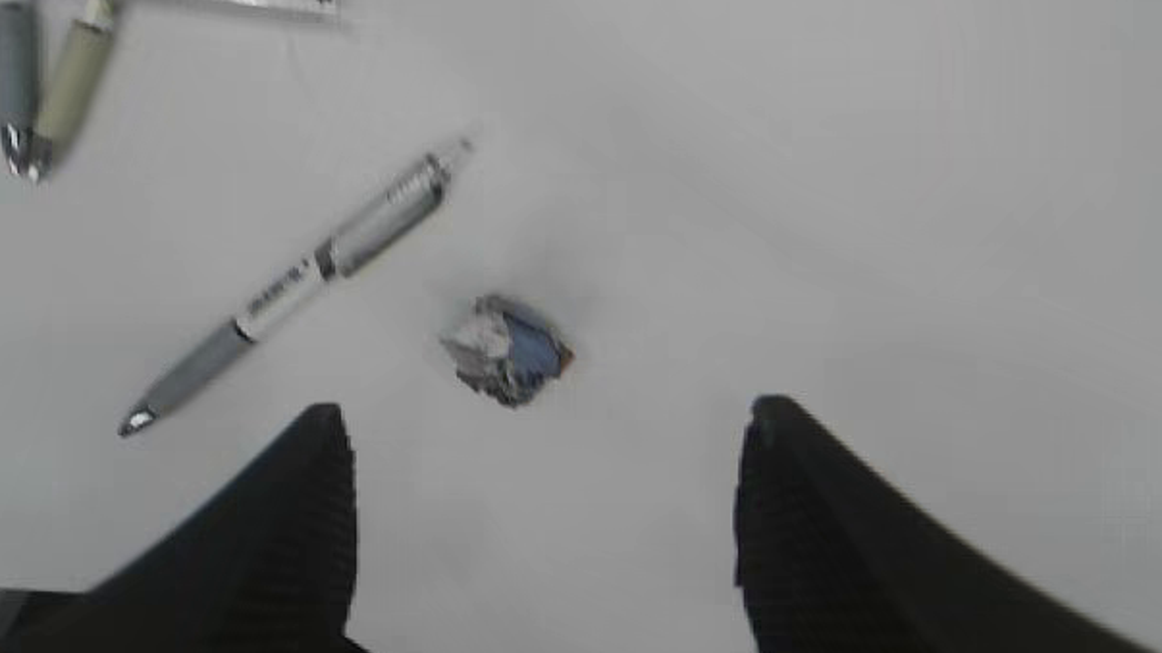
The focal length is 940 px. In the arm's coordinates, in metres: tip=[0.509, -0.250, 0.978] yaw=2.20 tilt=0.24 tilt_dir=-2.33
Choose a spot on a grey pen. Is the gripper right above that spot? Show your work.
Grey pen: at (415, 197)
Where the gripper would land: (553, 193)
Gap right in the picture ≈ -0.044 m
Gap up in the picture ≈ 0.000 m
Picture right, in the arm's axes = (cos(yaw), sin(yaw)) = (cos(2.20), sin(2.20)) = (-0.589, 0.808)
Picture up, in the arm's axes = (-sin(yaw), cos(yaw)) = (-0.808, -0.589)
Move = gap right * picture right + gap up * picture up = -0.044 * (-0.589, 0.808) + 0.000 * (-0.808, -0.589) = (0.026, -0.036) m
Target = tip + move = (0.509, -0.250) + (0.026, -0.036) = (0.535, -0.286) m
Distance to move = sqrt(0.026^2 + (-0.036)^2) = 0.044 m
Lined up (within 0.02 m)? 0.044 >= 0.02, so no
